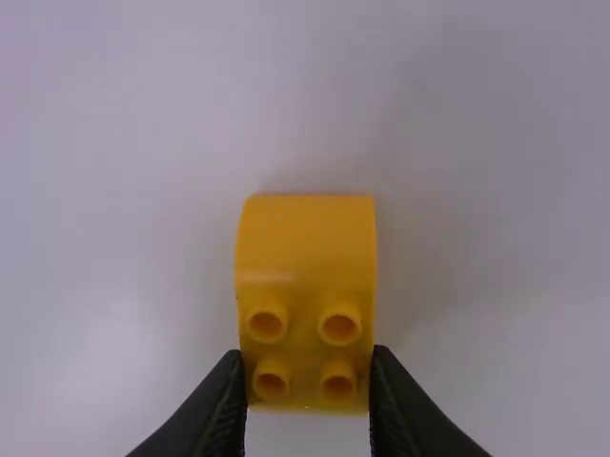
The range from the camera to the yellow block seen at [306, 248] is 8.1 centimetres.
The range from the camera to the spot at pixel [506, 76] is 8.3 centimetres.
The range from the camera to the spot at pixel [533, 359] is 10.7 centimetres.
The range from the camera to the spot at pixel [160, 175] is 9.7 centimetres.
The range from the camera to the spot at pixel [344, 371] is 8.3 centimetres.
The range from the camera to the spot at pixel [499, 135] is 8.7 centimetres.
